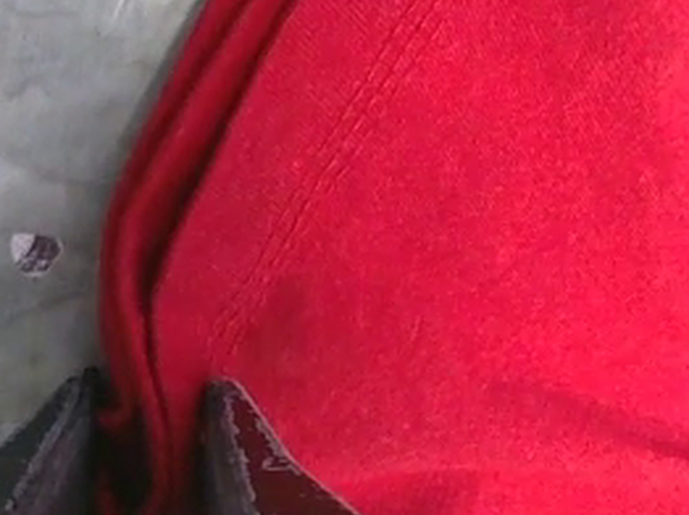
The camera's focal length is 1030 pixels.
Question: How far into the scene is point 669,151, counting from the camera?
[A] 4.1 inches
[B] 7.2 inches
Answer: B

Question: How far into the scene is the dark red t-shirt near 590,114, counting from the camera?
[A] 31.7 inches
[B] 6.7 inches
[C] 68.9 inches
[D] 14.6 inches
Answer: B

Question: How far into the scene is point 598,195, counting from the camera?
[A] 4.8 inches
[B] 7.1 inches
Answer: B

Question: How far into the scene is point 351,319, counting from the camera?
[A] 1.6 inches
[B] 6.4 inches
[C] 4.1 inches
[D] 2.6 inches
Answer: B

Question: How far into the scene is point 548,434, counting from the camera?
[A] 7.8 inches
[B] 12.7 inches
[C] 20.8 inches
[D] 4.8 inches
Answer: A

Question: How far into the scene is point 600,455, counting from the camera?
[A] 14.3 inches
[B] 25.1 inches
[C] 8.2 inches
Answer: C

